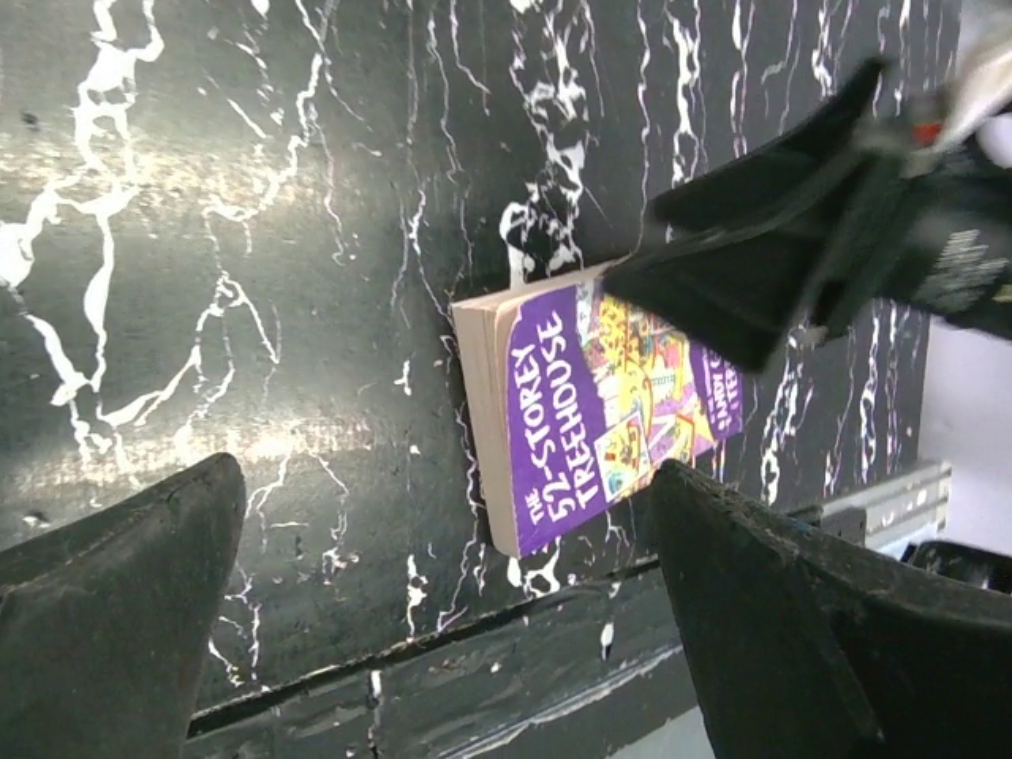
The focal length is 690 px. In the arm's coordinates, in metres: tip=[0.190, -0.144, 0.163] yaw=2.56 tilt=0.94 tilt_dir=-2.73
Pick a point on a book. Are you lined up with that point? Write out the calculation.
Book: pixel (600, 396)
Where the gripper would land if lowered vertically: (221, 389)
Error right in the picture: about 0.189 m
Error up in the picture: about -0.016 m
Picture right, in the arm's axes = (cos(yaw), sin(yaw)) = (cos(2.56), sin(2.56)) = (-0.836, 0.549)
Picture up, in the arm's axes = (-sin(yaw), cos(yaw)) = (-0.549, -0.836)
Move = error right * picture right + error up * picture up = 0.189 * (-0.836, 0.549) + (-0.016) * (-0.549, -0.836) = (-0.149, 0.117) m
Target = tip + move = (0.190, -0.144) + (-0.149, 0.117) = (0.041, -0.027) m
Length of the move = sqrt((-0.149)^2 + 0.117^2) = 0.189 m
Lined up (within 0.02 m)? 0.189 >= 0.02, so no
